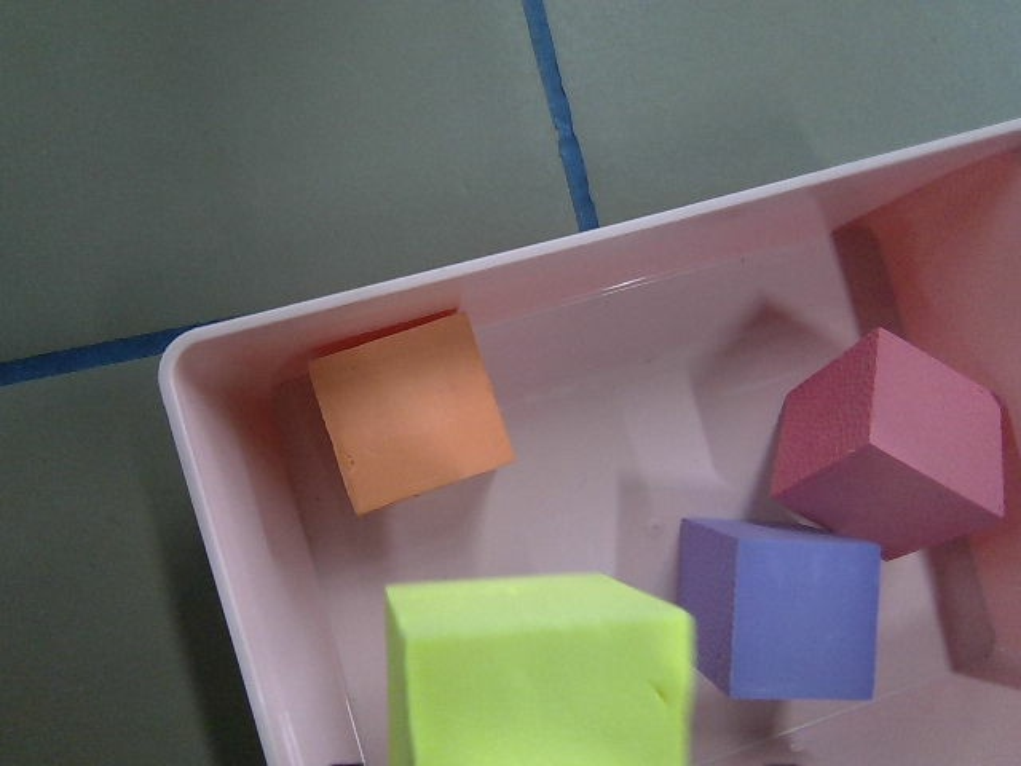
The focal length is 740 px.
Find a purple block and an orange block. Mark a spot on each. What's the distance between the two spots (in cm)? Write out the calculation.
Purple block: pixel (782, 599), depth ~ 28.8 cm
Orange block: pixel (409, 407), depth ~ 27.5 cm
Gap in the image plane ~ 16.1 cm
Depth gap = 28.8 - 27.5 = 1.3 cm
Straight-line distance = sqrt(gap in the image plane**2 + depth gap**2) = sqrt(16.1**2 + 1.3**2) = 16.2 cm
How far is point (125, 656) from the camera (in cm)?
31.4
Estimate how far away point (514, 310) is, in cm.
32.5
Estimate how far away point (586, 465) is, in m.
0.343
